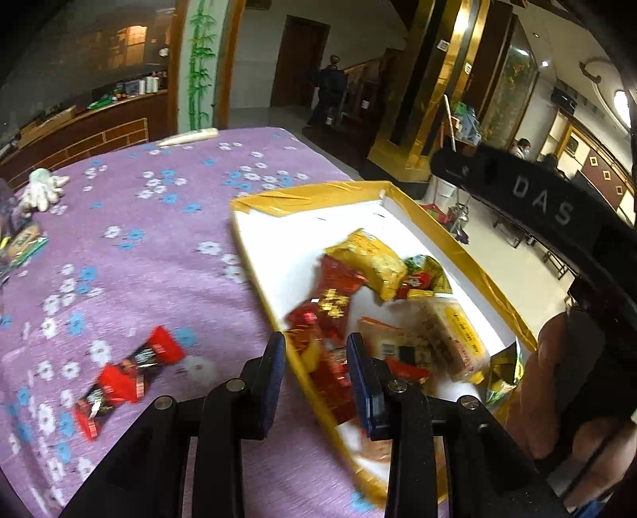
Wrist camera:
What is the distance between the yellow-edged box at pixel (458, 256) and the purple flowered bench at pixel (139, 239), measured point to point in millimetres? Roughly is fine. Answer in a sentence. A straight line from the yellow-edged box at pixel (458, 256) to the purple flowered bench at pixel (139, 239) would be 383mm long.
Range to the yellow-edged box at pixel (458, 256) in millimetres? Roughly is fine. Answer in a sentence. Measured from the camera, the yellow-edged box at pixel (458, 256) is 262mm away.
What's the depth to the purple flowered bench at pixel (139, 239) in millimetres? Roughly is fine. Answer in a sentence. From where the picture was taken, the purple flowered bench at pixel (139, 239) is about 234mm away.
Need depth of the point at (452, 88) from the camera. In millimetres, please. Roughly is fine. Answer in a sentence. The point at (452, 88) appears at a camera distance of 1292mm.
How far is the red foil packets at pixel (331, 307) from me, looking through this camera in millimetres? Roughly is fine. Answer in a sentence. Along the camera's viewing axis, the red foil packets at pixel (331, 307) is 194mm out.
